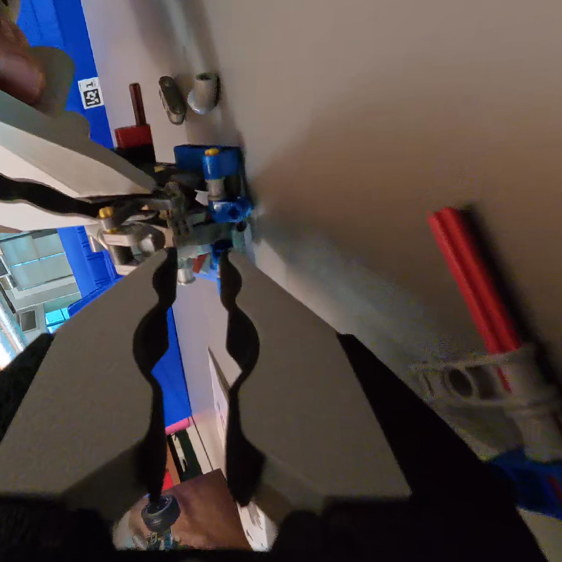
Please report the distance between the lens and the spot at pixel (133, 244). Use centimeters.
Answer: 13.6
I'd like the distance from the camera to the spot at pixel (6, 373). Use centimeters.
Answer: 7.5
How far into the scene is the spot at pixel (11, 479), counting from the camera (centimeters)?
Answer: 5.7
Quick one: depth of the spot at pixel (251, 330) (centimeters)?
Answer: 9.8
From where this photo was taken, how far away is the spot at pixel (334, 522) (centimeters)?
Answer: 6.3
Which of the two, the spot at pixel (37, 151) or the spot at pixel (320, 390), is further from the camera?
Answer: spot at pixel (37, 151)
